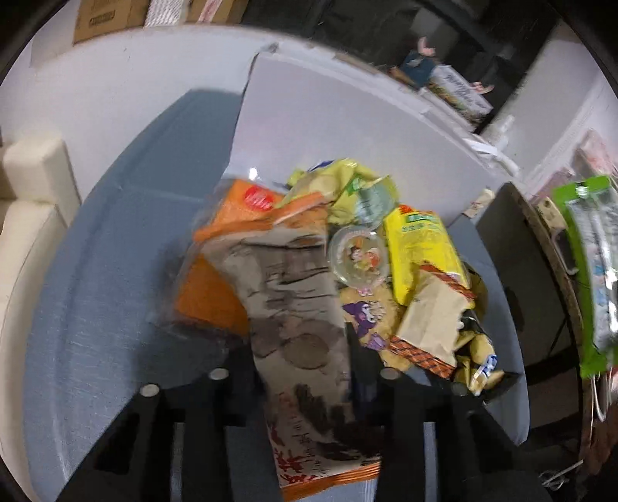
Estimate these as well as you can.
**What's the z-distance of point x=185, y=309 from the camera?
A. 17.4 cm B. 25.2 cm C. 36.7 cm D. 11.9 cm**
D

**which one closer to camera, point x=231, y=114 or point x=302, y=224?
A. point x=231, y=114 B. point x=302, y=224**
B

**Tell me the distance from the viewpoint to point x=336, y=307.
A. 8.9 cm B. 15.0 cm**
A

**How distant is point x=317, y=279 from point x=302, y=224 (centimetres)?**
2.6 cm

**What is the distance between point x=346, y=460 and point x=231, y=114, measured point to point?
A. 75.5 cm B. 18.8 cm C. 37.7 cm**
C

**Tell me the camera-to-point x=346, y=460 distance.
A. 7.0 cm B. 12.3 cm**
A

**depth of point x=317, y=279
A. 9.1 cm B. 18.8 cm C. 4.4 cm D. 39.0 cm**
A

